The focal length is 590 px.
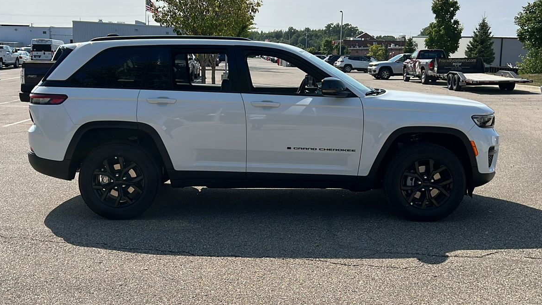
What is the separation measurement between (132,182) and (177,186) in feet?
1.53

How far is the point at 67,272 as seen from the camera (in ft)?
15.3

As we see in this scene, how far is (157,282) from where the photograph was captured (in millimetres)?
4491

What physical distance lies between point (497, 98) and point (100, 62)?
65.0 feet

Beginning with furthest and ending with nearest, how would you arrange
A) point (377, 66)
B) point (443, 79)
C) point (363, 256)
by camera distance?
point (377, 66), point (443, 79), point (363, 256)

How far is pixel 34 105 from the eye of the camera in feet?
19.8

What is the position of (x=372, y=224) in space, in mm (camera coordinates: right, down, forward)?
(1026, 730, 6024)

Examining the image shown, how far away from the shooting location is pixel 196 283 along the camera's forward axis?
4483 mm

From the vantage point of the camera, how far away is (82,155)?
20.2 feet

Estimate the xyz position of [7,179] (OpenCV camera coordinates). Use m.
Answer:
(-3.55, 0.36, 7.90)

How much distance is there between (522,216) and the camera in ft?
21.0

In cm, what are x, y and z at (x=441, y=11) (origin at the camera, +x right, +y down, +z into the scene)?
(1624, -1343, 5598)

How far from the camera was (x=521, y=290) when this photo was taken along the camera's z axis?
4.40m

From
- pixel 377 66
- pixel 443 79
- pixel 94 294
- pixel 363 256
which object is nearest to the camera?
pixel 94 294

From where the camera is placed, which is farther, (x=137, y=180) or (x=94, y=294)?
(x=137, y=180)

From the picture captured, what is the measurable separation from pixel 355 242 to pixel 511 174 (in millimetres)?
4163

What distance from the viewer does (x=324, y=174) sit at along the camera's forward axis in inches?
236

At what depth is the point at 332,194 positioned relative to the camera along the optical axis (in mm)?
7291

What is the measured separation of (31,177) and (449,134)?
18.0ft

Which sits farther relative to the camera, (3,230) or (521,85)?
(521,85)

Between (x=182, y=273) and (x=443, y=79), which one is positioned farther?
(x=443, y=79)

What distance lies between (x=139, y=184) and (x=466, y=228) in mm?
3333

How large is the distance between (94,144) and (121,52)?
100 centimetres
